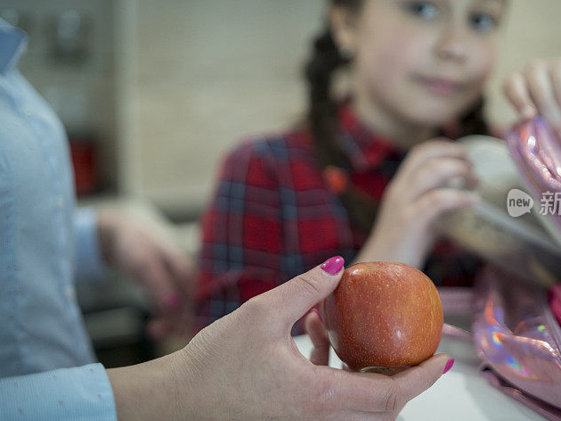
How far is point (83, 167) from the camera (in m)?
1.259
